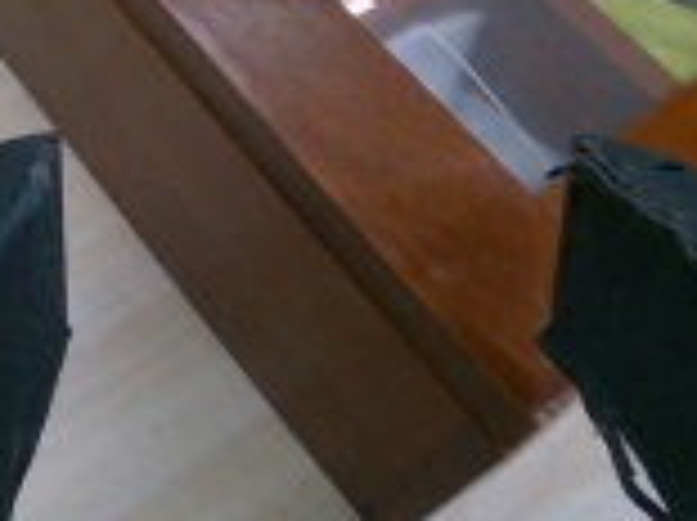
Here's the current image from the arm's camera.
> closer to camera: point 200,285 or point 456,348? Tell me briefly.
The closer one is point 456,348.
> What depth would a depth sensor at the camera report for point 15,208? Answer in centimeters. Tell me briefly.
Point 15,208 sits about 8.6 cm away.
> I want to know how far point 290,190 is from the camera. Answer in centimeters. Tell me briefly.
Looks like 13.1 cm.
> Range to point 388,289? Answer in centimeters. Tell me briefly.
Depth: 12.4 cm.
